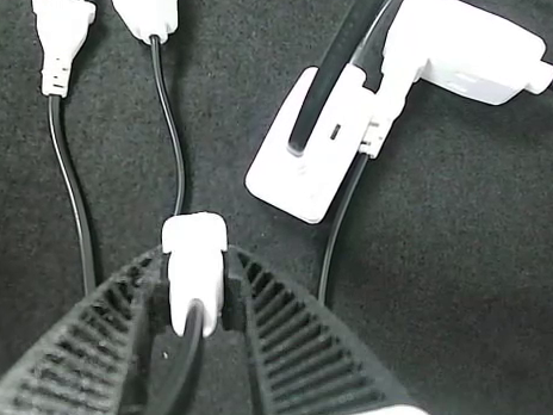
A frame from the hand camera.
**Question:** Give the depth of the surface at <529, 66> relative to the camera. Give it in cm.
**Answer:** 18.3 cm.

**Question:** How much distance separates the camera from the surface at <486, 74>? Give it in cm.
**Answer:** 18.7 cm.

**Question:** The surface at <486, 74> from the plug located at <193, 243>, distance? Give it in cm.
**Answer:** 11.9 cm.

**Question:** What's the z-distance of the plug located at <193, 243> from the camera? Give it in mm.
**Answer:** 131 mm.

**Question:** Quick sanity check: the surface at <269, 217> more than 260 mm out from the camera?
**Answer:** No.

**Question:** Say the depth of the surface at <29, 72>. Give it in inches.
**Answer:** 8.5 in.

